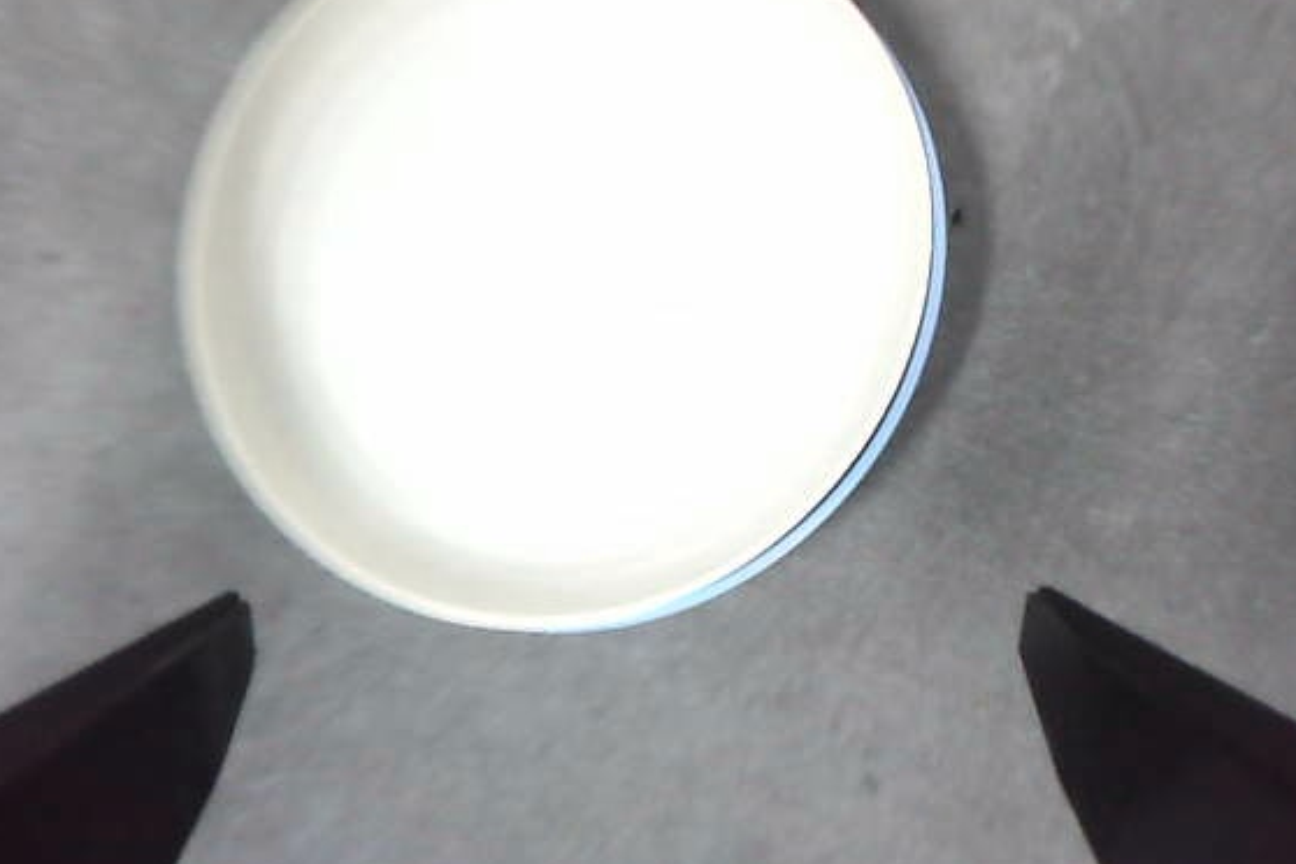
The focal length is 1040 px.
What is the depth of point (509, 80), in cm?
31.4
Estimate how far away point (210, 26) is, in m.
0.361
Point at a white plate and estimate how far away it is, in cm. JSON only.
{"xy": [563, 254], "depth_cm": 30.8}
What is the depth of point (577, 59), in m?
0.312
